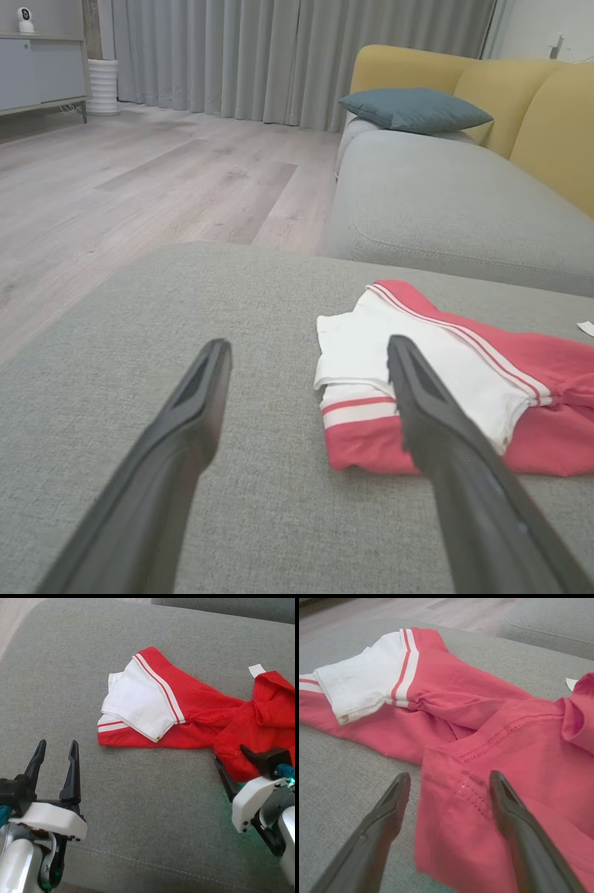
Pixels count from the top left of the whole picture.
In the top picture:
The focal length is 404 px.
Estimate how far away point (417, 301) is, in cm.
33.5
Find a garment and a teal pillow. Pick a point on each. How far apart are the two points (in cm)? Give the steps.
Garment: pixel (520, 396), depth ~ 24.3 cm
Teal pillow: pixel (415, 108), depth ~ 155.5 cm
Gap across the image ~ 89.9 cm
Depth gap = 155.5 - 24.3 = 131.2 cm
Straight-line distance = sqrt(gap across the image**2 + depth gap**2) = sqrt(89.9**2 + 131.2**2) = 159.0 cm
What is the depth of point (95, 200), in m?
1.511
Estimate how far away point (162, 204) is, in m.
1.567
